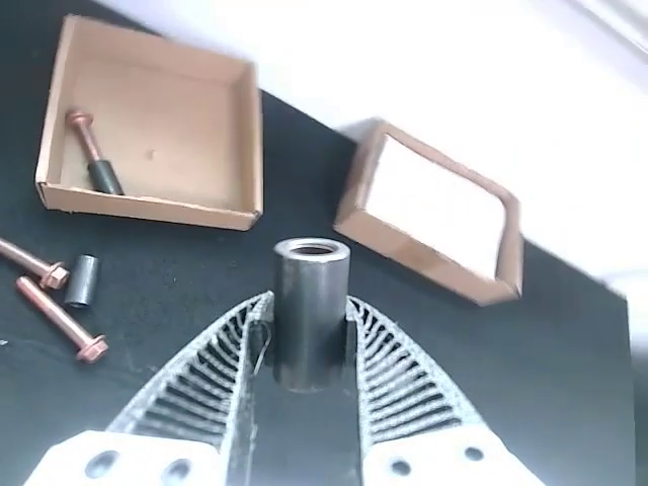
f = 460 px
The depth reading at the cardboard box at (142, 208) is 340 mm.
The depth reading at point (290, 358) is 123 mm.
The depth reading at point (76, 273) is 317 mm.
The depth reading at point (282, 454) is 352 mm.
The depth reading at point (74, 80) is 364 mm.
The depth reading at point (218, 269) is 378 mm.
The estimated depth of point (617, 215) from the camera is 488 mm.
